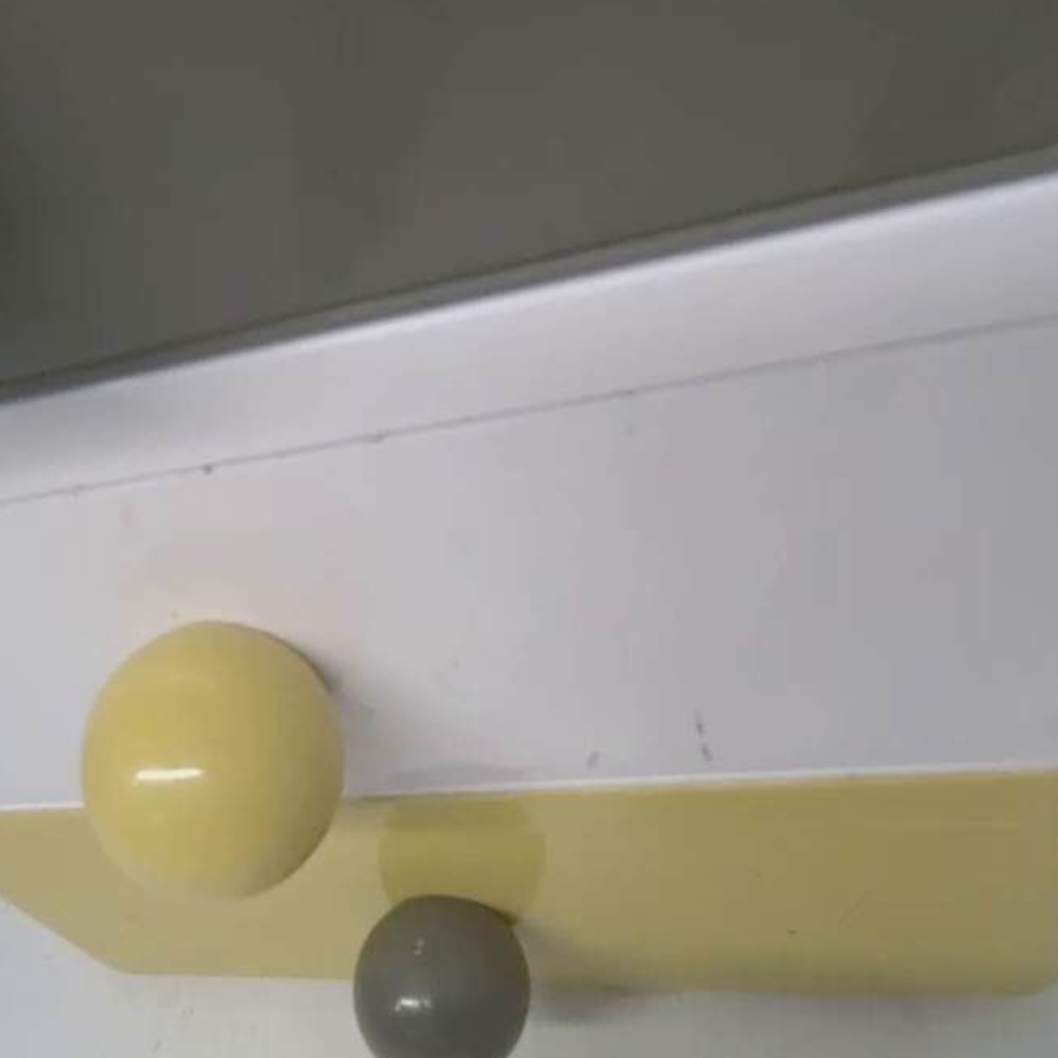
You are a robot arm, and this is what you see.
If the yellow knob at pixel (207, 760) were picked up and set down at the grey knob at pixel (440, 992), it would have traveled across the image to the right.
Sliding the grey knob at pixel (440, 992) over to the yellow knob at pixel (207, 760) would move it in the image in this vertical direction: up.
